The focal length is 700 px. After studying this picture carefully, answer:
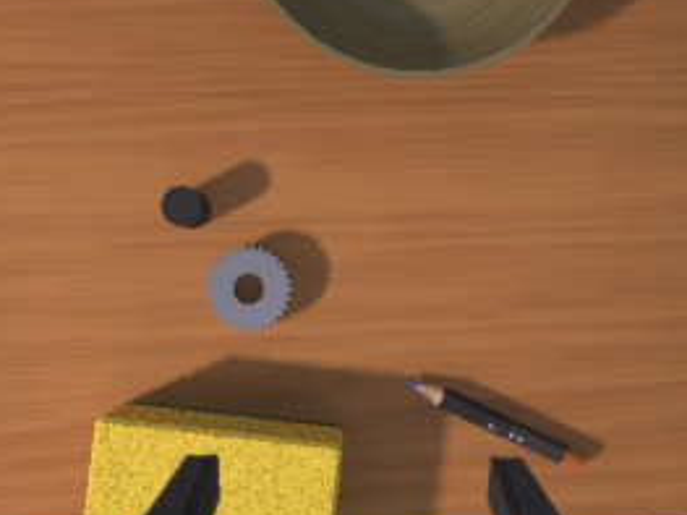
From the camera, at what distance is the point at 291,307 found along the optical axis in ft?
1.101

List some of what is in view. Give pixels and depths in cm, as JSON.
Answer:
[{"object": "cap", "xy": [186, 207], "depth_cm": 31.5}, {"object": "gear", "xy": [231, 296], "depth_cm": 32.2}, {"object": "pencil", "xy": [502, 424], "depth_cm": 32.4}, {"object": "sponge", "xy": [257, 495], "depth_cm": 29.5}]

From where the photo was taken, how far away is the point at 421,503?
33.3cm

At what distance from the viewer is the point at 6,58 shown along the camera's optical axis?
33.9 centimetres

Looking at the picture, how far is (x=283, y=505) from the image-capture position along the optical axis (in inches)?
11.60

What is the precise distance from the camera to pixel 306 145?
1.104 feet

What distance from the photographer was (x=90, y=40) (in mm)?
338

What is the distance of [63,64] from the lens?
0.338 meters

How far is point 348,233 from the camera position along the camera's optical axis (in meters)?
0.336

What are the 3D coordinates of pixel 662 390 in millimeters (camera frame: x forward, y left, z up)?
(333, -154, -64)
